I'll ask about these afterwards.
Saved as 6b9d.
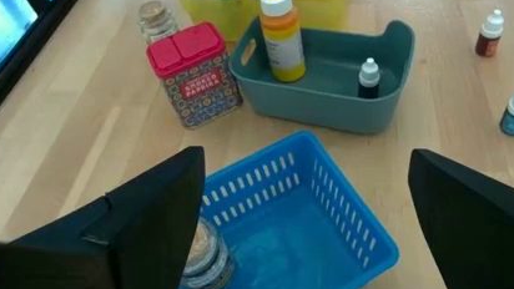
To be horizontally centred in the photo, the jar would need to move right.
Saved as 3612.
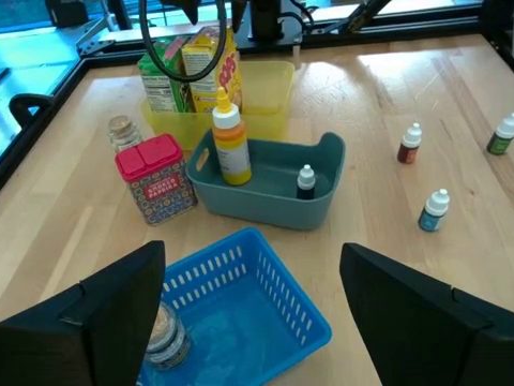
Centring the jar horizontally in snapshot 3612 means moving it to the right.
